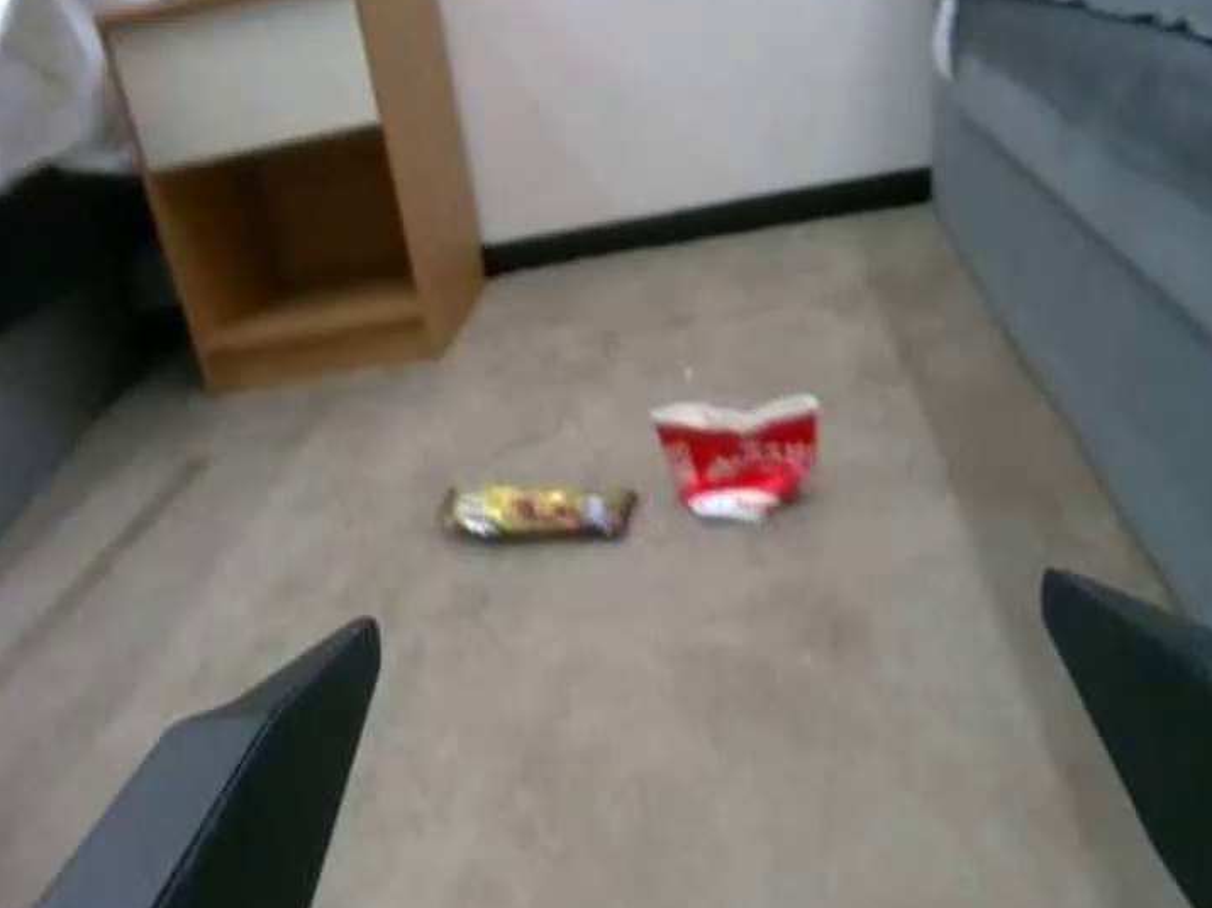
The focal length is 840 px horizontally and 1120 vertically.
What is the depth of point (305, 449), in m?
1.135
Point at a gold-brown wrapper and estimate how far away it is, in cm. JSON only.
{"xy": [539, 514], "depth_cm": 85.8}
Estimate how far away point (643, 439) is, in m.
0.982
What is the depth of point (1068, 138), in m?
0.689
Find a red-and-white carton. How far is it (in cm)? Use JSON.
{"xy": [739, 454], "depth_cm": 80.9}
